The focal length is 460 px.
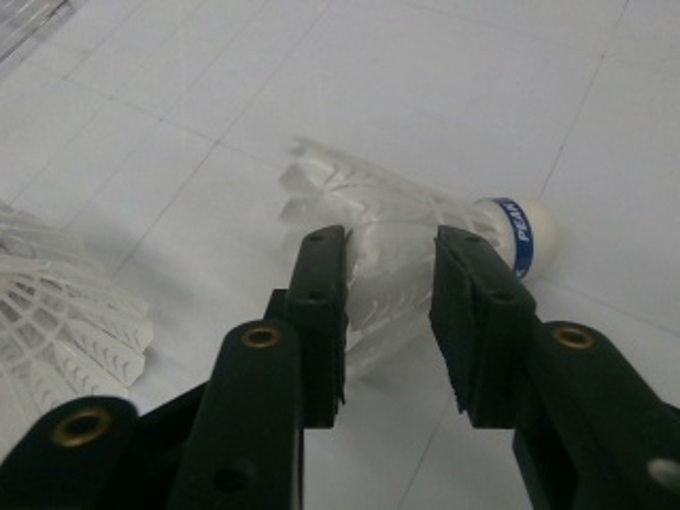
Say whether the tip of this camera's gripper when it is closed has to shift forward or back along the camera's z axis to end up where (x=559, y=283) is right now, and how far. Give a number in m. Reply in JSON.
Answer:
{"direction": "forward", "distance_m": 0.033}

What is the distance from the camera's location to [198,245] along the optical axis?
6.56 inches

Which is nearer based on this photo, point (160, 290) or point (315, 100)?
point (160, 290)

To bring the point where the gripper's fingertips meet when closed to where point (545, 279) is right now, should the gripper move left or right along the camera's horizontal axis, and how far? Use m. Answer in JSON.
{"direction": "right", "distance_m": 0.054}

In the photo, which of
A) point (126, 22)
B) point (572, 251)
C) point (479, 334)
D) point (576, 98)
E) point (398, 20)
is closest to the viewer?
point (479, 334)

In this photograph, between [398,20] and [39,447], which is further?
[398,20]

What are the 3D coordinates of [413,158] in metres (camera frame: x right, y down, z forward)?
(0.028, -0.036, 0.172)

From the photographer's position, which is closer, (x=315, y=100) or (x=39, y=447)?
(x=39, y=447)

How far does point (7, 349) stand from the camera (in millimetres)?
153

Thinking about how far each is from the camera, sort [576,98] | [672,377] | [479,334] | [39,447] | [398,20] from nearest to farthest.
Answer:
[39,447], [479,334], [672,377], [576,98], [398,20]

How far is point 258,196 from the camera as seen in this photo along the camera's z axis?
0.568 ft

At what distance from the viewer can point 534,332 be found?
74 millimetres

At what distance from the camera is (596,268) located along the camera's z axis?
14.6 cm

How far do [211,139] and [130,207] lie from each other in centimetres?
4.1

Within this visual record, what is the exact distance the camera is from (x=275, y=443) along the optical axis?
0.178 feet

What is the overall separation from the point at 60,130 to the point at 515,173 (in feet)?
0.618

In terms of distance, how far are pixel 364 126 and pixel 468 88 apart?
0.045 m

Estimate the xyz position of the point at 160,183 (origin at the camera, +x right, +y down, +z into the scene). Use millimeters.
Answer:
(-70, -28, 181)

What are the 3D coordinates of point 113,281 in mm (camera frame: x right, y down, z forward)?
(-79, 9, 163)

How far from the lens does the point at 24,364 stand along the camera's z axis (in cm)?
15.1

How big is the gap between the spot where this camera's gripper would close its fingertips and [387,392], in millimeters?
41

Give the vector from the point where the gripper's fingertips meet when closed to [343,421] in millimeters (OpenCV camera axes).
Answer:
(-11, 40, 23)

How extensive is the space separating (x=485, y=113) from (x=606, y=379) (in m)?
0.137

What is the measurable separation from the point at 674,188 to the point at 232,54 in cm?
18.5

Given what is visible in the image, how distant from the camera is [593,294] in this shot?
142mm

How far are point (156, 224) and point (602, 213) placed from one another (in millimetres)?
159

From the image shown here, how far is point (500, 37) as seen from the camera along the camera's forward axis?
7.66 inches
